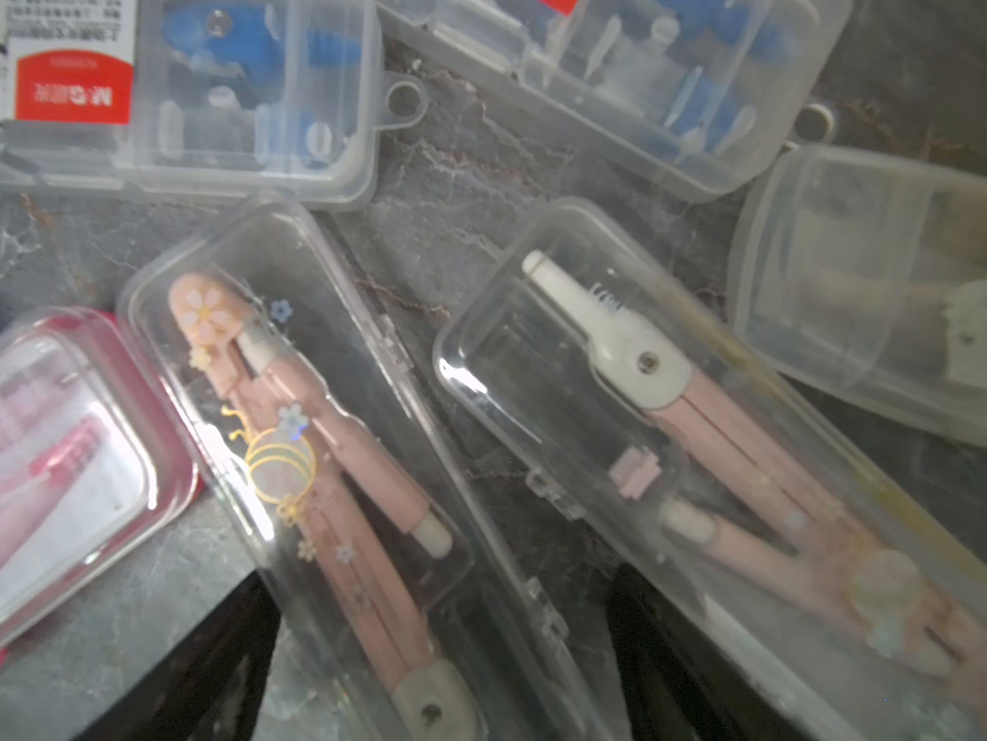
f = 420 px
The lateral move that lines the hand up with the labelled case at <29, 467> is 8.4 cm left.
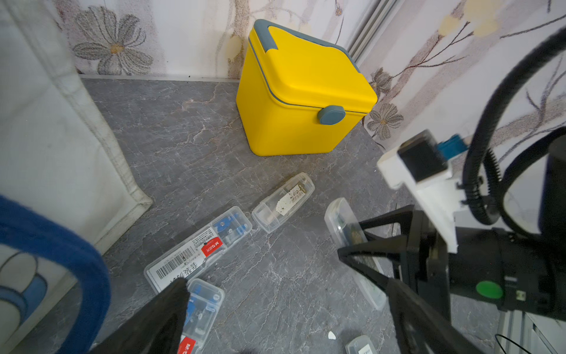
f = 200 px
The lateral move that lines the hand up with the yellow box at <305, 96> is 2.4 cm right.
